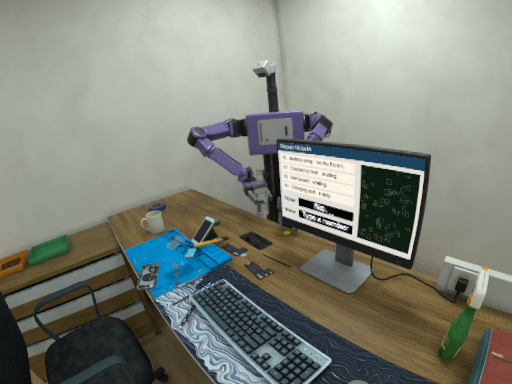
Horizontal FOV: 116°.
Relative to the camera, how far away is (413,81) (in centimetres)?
136.5

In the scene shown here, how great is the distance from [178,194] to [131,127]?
1.885 ft

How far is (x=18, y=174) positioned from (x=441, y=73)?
268.8 centimetres

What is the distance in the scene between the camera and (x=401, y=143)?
1.586 metres

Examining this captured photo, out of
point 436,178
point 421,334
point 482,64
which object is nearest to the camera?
point 421,334

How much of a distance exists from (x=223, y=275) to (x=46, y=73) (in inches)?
59.52

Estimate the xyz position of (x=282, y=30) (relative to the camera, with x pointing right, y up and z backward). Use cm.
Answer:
(24.9, 151.7, -203.3)

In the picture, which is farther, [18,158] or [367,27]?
[367,27]

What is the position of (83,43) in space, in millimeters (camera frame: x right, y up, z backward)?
(-1064, 916, -1114)

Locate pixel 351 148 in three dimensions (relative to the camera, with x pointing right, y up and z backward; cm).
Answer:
(25.3, 11.5, -63.0)

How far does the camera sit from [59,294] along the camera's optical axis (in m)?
0.830

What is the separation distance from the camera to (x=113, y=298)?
1155 millimetres

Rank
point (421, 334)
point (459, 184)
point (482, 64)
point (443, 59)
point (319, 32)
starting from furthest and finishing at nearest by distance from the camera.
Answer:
point (319, 32) → point (459, 184) → point (443, 59) → point (482, 64) → point (421, 334)

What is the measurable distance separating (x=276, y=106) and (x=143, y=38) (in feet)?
3.349

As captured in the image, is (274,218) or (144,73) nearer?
(144,73)

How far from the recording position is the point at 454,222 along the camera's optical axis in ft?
4.584

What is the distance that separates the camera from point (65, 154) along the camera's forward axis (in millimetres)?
1217

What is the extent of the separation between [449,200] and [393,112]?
742 millimetres

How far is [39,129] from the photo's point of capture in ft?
3.518

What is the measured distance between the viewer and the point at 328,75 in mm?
1865

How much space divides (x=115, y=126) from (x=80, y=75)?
0.414 meters

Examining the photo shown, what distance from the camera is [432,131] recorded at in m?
1.377
